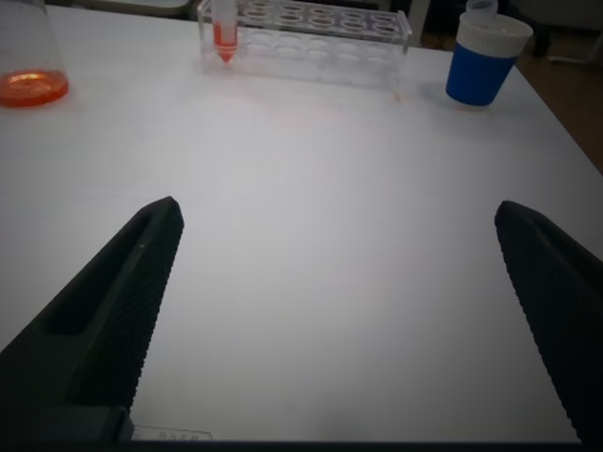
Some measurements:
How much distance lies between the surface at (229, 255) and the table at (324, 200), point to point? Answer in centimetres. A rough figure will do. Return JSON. {"result_cm": 10}
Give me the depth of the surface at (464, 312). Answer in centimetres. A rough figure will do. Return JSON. {"result_cm": 28}
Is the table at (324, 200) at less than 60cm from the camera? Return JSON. {"result": true}
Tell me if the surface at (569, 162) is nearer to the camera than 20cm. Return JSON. {"result": false}
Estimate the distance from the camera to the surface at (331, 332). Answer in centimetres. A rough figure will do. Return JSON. {"result_cm": 26}
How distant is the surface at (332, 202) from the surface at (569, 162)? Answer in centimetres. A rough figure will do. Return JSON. {"result_cm": 28}
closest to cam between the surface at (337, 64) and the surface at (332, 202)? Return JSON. {"result": "surface at (332, 202)"}
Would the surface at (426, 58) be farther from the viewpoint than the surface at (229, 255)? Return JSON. {"result": true}
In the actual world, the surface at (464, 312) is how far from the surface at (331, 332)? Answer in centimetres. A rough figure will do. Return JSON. {"result_cm": 10}
